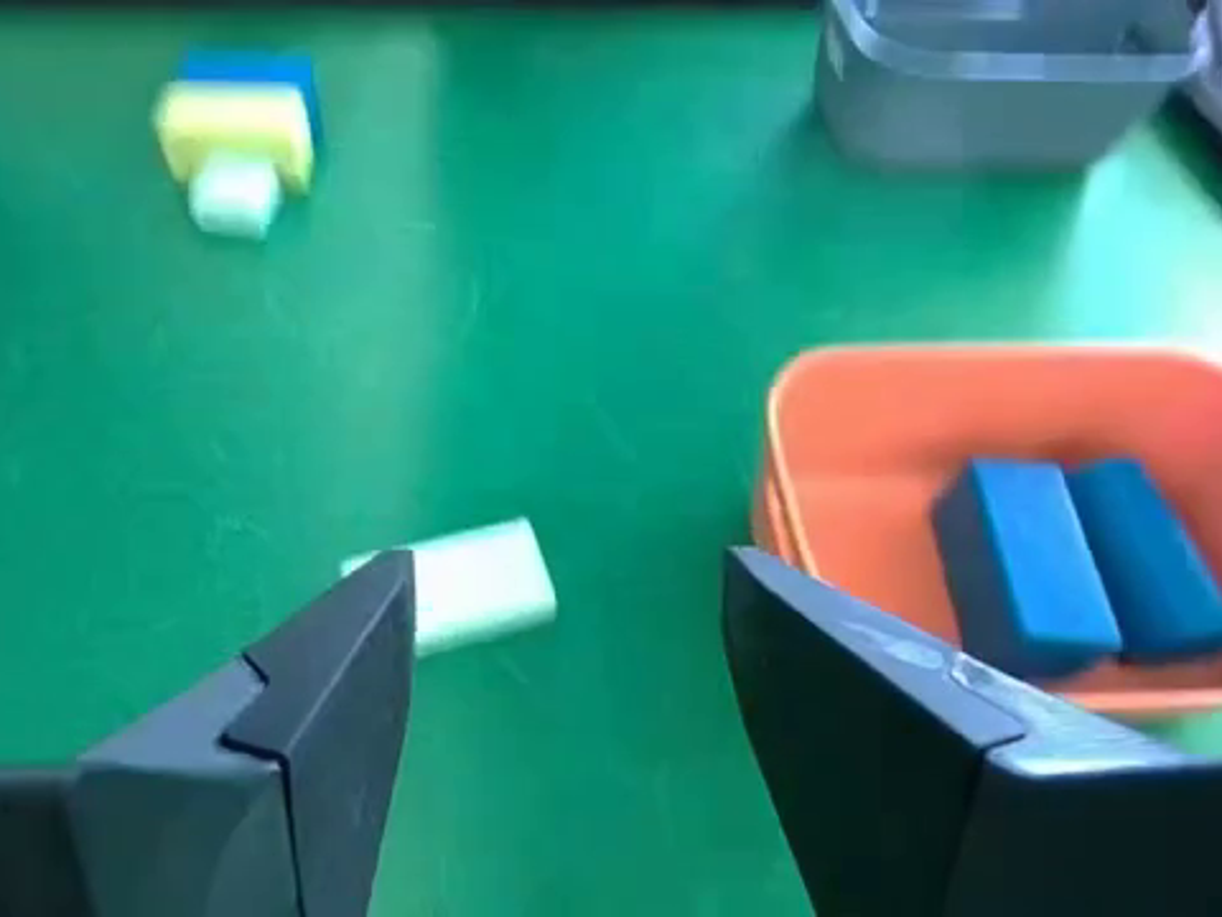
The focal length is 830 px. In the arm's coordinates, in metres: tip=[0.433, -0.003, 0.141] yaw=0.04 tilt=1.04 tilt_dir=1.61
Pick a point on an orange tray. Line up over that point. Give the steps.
Orange tray: at (884, 411)
Going straight down, the gripper lands at: (551, 855)
Gap right in the image ≈ 0.108 m
Gap up in the image ≈ 0.121 m
Image right, in the arm's axes = (cos(yaw), sin(yaw)) = (cos(0.04), sin(0.04)) = (0.999, 0.040)
Image up, in the arm's axes = (-sin(yaw), cos(yaw)) = (-0.040, 0.999)
Move = gap right · image right + gap up · image up = 0.108 · (0.999, 0.040) + 0.121 · (-0.040, 0.999) = (0.103, 0.125) m
New position = tip + move = (0.433, -0.003) + (0.103, 0.125) = (0.536, 0.122) m
Length of the move = √(0.103² + 0.125²) = 0.162 m
Lined up to begin with (within 0.02 m)? 0.162 ≥ 0.02, so no
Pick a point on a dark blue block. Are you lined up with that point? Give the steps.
Dark blue block: at (212, 64)
Going straight down, the gripper lands at: (551, 855)
Gap right in the image ≈ -0.151 m
Gap up in the image ≈ 0.334 m
Image right, in the arm's axes = (cos(yaw), sin(yaw)) = (cos(0.04), sin(0.04)) = (0.999, 0.040)
Image up, in the arm's axes = (-sin(yaw), cos(yaw)) = (-0.040, 0.999)
Move = gap right · image right + gap up · image up = -0.151 · (0.999, 0.040) + 0.334 · (-0.040, 0.999) = (-0.164, 0.328) m
New position = tip + move = (0.433, -0.003) + (-0.164, 0.328) = (0.269, 0.325) m
Length of the move = √((-0.164)² + 0.328²) = 0.367 m
Lined up (within 0.02 m)? 0.367 ≥ 0.02, so no
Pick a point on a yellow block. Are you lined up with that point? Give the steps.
Yellow block: at (212, 118)
Going straight down, the gripper lands at: (551, 855)
Gap right in the image ≈ -0.141 m
Gap up in the image ≈ 0.291 m
Image right, in the arm's axes = (cos(yaw), sin(yaw)) = (cos(0.04), sin(0.04)) = (0.999, 0.040)
Image up, in the arm's axes = (-sin(yaw), cos(yaw)) = (-0.040, 0.999)
Move = gap right · image right + gap up · image up = -0.141 · (0.999, 0.040) + 0.291 · (-0.040, 0.999) = (-0.152, 0.285) m
New position = tip + move = (0.433, -0.003) + (-0.152, 0.285) = (0.281, 0.282) m
Length of the move = √((-0.152)² + 0.285²) = 0.323 m
Lined up (within 0.02 m)? 0.323 ≥ 0.02, so no
